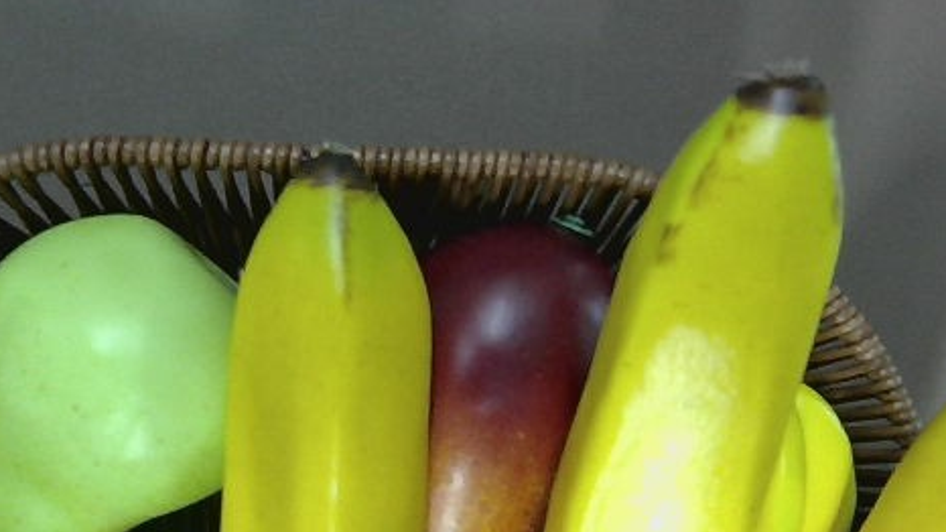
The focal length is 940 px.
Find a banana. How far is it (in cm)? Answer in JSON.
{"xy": [729, 258], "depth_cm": 16.3}
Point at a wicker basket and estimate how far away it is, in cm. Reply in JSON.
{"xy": [206, 187], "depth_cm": 22.5}
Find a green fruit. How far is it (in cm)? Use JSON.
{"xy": [102, 329], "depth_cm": 18.7}
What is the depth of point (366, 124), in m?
0.26
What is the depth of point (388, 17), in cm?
25.3
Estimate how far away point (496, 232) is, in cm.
22.0
